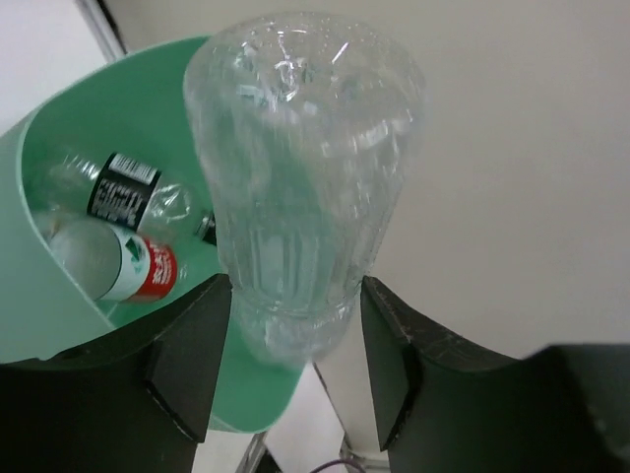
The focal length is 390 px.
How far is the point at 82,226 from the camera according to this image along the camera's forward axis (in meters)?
0.29

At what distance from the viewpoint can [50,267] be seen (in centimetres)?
13.8

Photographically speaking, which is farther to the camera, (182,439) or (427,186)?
(427,186)

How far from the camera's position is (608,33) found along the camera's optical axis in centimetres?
38.4

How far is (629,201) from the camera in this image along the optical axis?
44.3 centimetres

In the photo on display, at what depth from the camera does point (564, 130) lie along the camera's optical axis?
0.44 m

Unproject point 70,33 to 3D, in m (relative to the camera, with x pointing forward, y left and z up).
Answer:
(0.452, 0.281, 0.244)

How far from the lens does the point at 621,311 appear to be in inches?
19.77

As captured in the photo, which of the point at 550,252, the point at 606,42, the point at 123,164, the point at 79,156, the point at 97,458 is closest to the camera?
the point at 97,458

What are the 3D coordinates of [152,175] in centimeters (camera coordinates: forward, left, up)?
(32.7, 13.2, 5.5)

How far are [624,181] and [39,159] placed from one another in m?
0.57

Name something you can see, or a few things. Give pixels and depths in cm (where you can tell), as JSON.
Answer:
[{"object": "dark-labelled bottle", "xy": [123, 190], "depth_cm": 30.8}, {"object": "clear unlabelled bottle", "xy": [300, 168]}, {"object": "mint-green bin", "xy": [30, 286], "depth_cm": 14.6}, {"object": "red-labelled bottle", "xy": [139, 267], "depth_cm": 31.0}]

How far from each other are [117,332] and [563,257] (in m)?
0.56

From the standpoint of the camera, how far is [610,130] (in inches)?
16.51

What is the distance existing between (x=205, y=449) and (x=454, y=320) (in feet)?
1.34

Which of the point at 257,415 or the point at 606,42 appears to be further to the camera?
the point at 606,42

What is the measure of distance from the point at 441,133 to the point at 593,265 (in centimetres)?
25.9

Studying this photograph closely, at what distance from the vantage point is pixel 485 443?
1.92 inches
